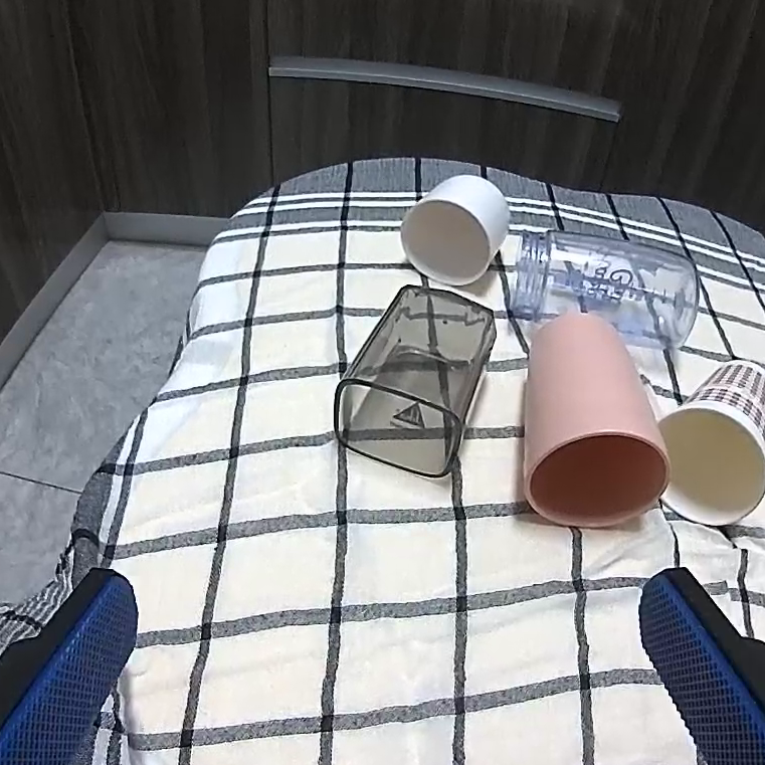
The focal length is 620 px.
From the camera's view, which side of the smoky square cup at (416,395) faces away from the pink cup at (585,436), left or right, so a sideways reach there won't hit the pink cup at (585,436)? left
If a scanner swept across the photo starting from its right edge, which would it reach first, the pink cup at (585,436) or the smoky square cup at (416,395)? the pink cup
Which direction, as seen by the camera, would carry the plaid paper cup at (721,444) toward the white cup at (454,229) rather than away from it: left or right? left
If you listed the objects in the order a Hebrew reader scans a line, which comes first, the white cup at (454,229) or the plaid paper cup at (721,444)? the plaid paper cup
